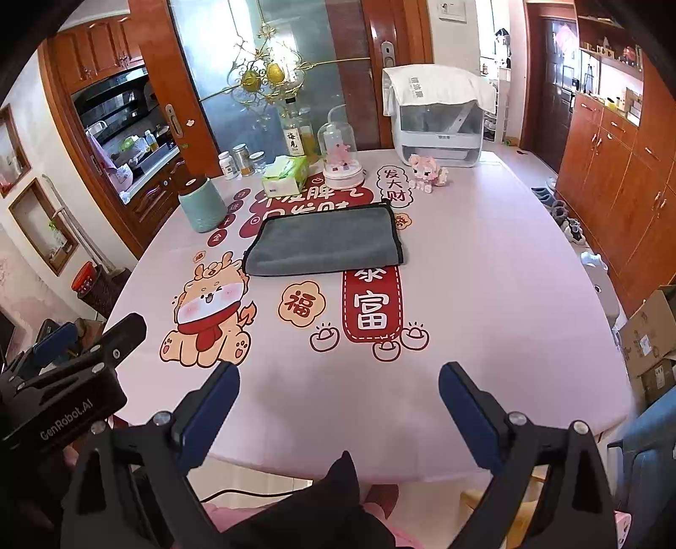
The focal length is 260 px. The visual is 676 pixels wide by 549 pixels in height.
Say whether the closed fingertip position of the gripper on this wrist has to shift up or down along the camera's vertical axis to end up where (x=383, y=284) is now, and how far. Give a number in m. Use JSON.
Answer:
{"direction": "up", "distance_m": 0.046}

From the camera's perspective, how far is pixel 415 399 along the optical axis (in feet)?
0.993

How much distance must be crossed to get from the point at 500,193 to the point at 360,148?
495mm

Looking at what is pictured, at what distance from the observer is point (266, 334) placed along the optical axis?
39.8 centimetres

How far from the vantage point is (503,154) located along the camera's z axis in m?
2.170

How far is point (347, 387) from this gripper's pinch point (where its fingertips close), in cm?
22.0

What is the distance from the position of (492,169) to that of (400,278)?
1.752ft

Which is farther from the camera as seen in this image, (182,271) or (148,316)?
(182,271)

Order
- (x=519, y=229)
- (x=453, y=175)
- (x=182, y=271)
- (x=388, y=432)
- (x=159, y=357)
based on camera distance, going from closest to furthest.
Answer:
(x=388, y=432), (x=159, y=357), (x=519, y=229), (x=182, y=271), (x=453, y=175)

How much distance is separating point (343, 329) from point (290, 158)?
0.543 m

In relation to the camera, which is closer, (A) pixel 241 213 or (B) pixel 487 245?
(B) pixel 487 245

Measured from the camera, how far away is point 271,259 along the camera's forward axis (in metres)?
0.467

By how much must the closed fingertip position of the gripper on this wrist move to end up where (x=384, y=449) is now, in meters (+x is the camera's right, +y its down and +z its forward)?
(0.054, 0.159, 0.141)

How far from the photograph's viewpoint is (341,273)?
0.452 meters

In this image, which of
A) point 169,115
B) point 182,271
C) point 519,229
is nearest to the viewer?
point 519,229

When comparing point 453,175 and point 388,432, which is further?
point 453,175

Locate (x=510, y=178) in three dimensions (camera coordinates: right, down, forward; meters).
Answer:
(0.500, -0.325, 0.580)

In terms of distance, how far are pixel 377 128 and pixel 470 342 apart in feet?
2.431

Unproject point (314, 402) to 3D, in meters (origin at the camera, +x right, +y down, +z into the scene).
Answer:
(-0.033, 0.149, 0.322)

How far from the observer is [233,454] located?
0.286 meters

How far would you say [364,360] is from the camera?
34.9 cm

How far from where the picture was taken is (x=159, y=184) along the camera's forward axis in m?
1.377

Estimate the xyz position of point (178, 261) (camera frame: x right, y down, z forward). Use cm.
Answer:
(-41.1, -7.4, 56.6)

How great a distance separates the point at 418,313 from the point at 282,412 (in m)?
0.246

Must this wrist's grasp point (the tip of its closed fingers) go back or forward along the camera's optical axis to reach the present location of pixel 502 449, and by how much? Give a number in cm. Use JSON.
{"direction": "back", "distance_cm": 7.1}

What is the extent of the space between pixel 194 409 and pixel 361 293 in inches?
14.05

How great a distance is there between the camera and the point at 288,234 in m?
0.523
